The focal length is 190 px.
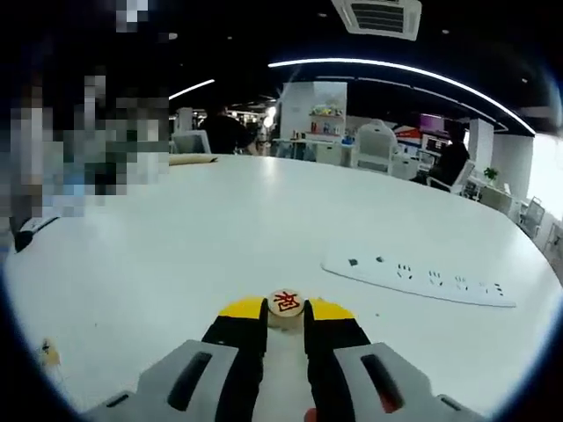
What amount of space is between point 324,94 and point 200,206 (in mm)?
3973

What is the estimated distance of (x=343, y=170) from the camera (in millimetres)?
633

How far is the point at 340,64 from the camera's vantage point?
10.183 feet

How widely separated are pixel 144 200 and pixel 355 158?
2266 millimetres

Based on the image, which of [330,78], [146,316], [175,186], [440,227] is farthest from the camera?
[330,78]

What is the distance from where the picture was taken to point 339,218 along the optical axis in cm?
28.5

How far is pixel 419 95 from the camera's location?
339.5cm

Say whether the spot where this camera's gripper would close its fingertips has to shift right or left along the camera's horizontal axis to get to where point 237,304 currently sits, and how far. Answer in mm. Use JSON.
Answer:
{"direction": "left", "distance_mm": 38}

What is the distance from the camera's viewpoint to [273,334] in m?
0.11

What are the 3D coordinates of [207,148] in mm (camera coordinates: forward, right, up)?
(1209, -566, 468)

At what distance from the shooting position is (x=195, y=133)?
45.59 inches

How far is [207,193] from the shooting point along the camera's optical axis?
1.201 feet

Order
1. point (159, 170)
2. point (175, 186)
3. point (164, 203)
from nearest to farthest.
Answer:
point (164, 203), point (175, 186), point (159, 170)

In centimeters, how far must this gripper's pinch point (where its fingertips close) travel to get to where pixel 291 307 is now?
2.1

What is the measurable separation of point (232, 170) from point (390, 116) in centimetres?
526.9

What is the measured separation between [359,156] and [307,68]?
10.564 ft

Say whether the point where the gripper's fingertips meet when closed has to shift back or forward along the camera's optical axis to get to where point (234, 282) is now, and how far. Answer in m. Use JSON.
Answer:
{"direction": "forward", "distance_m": 0.029}

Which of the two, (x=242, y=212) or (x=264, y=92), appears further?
(x=264, y=92)

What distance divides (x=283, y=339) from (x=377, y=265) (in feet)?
0.43

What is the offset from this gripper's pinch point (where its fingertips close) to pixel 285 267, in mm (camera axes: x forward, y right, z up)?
(53, -11, 0)

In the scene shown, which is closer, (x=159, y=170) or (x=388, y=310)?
(x=388, y=310)

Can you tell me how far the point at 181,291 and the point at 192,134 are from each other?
53.59 inches

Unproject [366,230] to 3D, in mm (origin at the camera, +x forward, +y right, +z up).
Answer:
(251, 118, -27)

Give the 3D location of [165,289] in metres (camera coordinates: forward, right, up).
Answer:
(0.136, -0.111, -0.072)

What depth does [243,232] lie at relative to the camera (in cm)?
23.8

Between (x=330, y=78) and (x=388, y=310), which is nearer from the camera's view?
(x=388, y=310)

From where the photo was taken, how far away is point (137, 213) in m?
0.27
